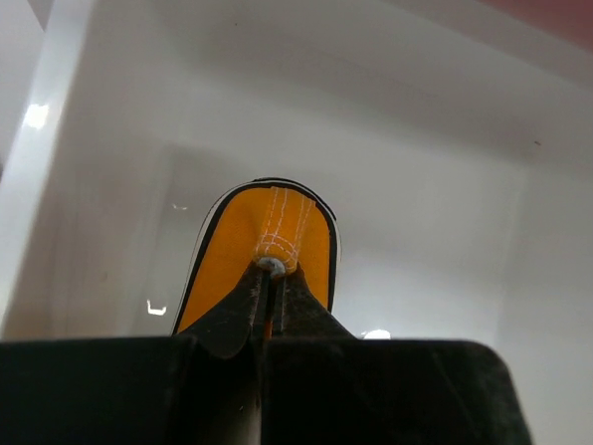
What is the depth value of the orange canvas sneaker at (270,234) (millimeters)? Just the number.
131
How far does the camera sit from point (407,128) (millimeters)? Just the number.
279
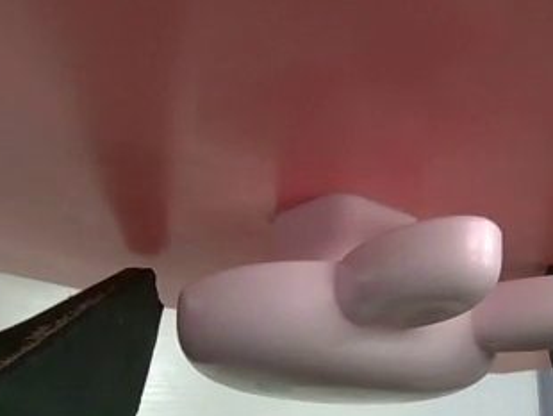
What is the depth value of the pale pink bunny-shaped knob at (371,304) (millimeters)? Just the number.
97
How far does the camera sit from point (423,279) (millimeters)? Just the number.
90
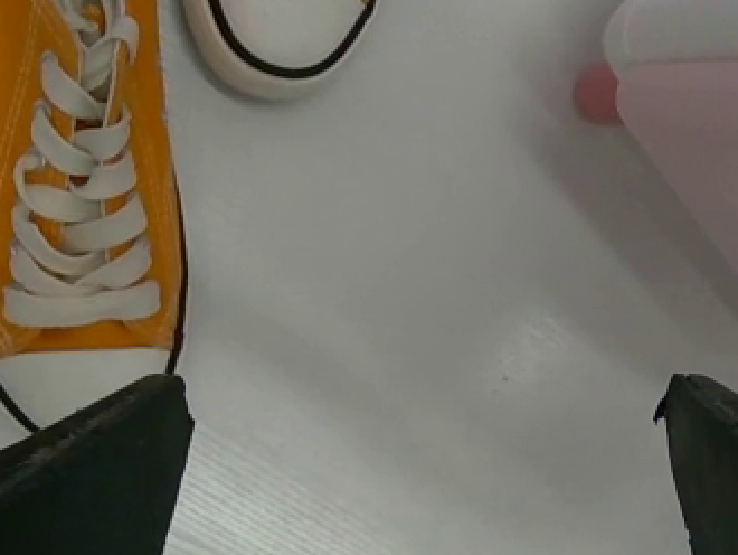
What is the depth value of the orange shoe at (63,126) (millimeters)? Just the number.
295
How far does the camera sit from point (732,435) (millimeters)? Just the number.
112
